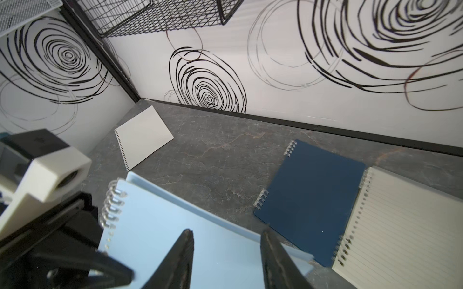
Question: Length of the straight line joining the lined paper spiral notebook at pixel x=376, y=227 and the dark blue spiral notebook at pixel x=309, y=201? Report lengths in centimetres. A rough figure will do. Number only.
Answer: 11

